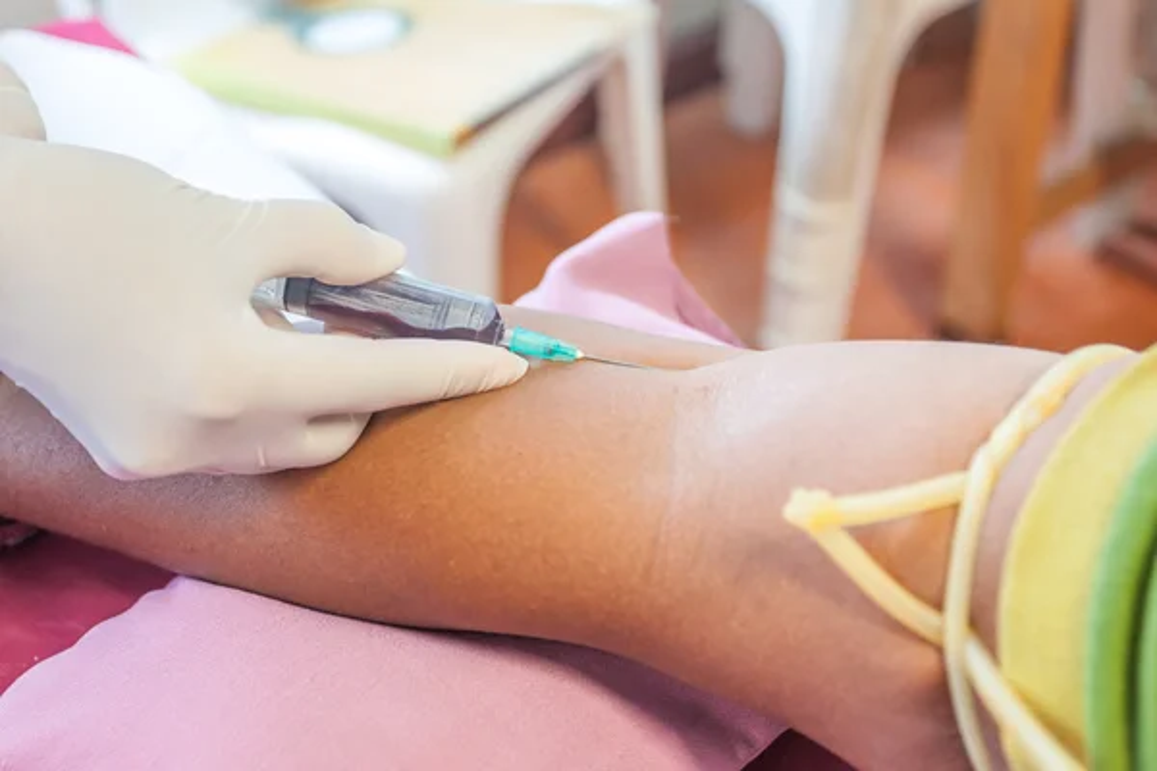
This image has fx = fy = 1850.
breadth of the syringe:
2 cm
camera-to-syringe distance:
56 cm
